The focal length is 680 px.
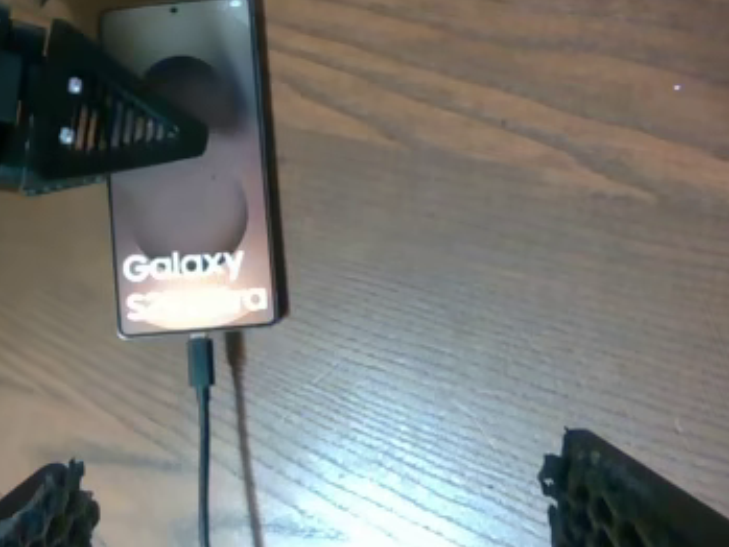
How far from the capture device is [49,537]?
0.085 metres

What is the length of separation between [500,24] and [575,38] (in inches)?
1.22

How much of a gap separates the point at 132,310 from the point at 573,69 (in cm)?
22.7

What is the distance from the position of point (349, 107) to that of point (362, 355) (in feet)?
0.372

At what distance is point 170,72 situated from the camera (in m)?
0.322

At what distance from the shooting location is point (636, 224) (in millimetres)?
271

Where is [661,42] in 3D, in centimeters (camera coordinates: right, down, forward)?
(11.2, -8.8, 26.8)

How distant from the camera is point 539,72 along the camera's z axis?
0.927ft

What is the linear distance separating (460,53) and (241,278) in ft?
0.463

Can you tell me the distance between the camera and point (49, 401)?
0.376 metres

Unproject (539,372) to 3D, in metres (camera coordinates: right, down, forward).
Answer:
(0.070, 0.040, 0.284)

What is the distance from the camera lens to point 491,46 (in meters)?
0.289

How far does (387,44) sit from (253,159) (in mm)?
80

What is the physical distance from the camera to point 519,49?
28.5 centimetres

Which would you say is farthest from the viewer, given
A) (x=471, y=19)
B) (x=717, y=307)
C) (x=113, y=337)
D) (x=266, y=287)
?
(x=113, y=337)

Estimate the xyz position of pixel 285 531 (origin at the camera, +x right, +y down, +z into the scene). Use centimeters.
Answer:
(-3.9, 12.3, 32.4)

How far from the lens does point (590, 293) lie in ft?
0.909

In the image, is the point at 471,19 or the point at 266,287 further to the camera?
the point at 266,287

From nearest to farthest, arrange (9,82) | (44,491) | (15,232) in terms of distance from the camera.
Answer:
(44,491)
(9,82)
(15,232)

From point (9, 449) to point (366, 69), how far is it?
11.87 inches

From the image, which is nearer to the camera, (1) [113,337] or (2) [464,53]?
(2) [464,53]

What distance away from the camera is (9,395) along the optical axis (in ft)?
1.268

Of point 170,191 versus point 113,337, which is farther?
point 113,337
